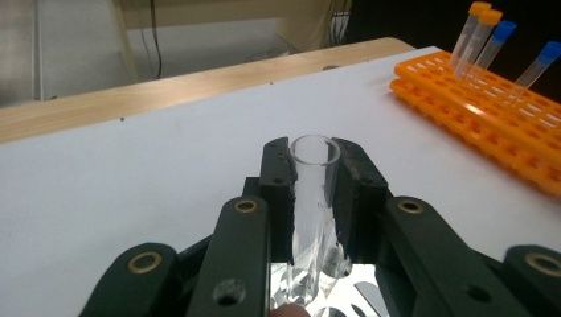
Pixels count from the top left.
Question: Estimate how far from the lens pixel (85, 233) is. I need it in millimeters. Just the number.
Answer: 221

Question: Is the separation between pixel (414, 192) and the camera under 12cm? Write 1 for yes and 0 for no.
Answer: 0

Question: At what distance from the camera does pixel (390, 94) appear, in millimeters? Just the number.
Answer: 428

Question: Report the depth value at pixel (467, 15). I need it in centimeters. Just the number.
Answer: 103.0

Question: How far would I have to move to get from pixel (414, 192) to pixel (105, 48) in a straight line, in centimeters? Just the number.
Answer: 215.0

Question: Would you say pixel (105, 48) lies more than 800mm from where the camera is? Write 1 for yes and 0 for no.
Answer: 1

